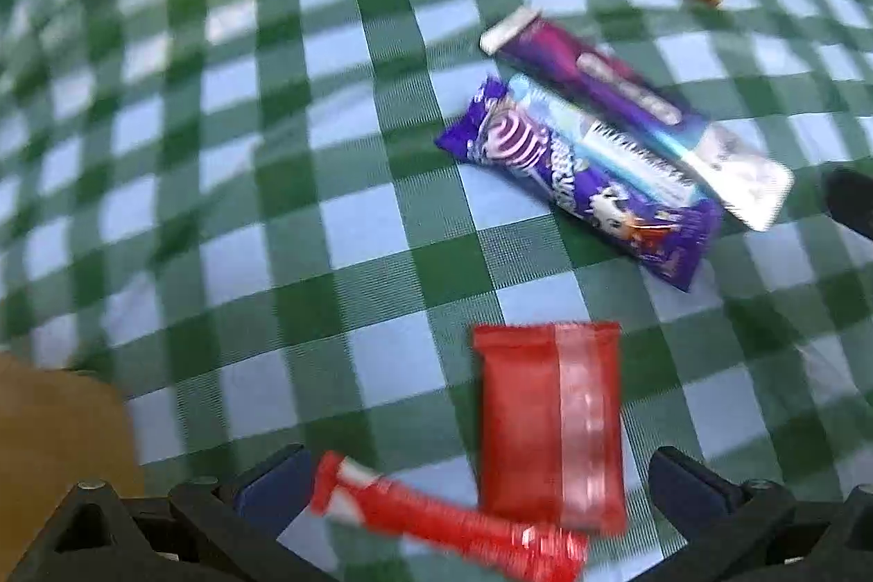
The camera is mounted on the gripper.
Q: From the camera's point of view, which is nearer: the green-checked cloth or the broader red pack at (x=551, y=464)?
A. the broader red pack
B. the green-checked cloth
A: A.
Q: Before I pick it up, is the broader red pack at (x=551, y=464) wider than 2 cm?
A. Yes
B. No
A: A.
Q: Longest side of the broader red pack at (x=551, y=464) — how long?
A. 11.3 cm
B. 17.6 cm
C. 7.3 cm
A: C.
